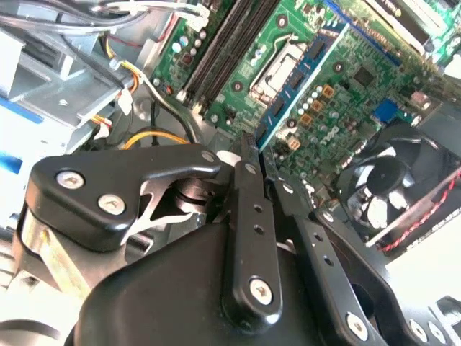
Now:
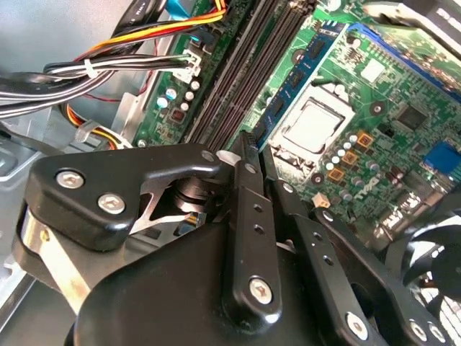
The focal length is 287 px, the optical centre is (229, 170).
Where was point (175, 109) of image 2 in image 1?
[185, 54]
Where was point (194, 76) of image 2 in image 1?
[202, 27]
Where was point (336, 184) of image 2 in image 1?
[306, 129]
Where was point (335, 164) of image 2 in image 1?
[305, 110]
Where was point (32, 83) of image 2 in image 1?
[92, 10]
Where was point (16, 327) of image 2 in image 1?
hidden
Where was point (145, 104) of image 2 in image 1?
[162, 50]
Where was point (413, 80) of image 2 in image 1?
[365, 46]
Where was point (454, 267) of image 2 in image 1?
[381, 175]
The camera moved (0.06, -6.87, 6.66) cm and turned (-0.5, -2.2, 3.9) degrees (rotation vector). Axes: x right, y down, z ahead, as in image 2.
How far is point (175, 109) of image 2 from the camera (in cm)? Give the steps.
Match in image 1: (185, 54)
Lens distortion: small
Corrected for the turn = (185, 54) rotated by (0.5, 2.2, -3.9) degrees = (188, 55)
Shift in y = 55 - 109 = -54 px
Pixels from centre = 55 - 170 = -115 px
Depth = (focal length × move down - pixels from centre × move ahead) / shift = (287 × (-6.87) - (-115) × 6.66) / (-54) = (-1971.69 - (-765.9)) / (-54) = -1205.79 / (-54) = 22.3 cm
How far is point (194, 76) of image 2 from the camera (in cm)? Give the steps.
Match in image 1: (202, 27)
Lens distortion: small
Corrected for the turn = (202, 27) rotated by (0.5, 2.2, -3.9) degrees = (203, 26)
Shift in y = 26 - 76 = -50 px
Pixels from centre = 26 - 170 = -144 px
Depth = (focal length × move down - pixels from centre × move ahead) / shift = (287 × (-6.87) - (-144) × 6.66) / (-50) = (-1971.69 - (-959.04)) / (-50) = -1012.65 / (-50) = 20.3 cm
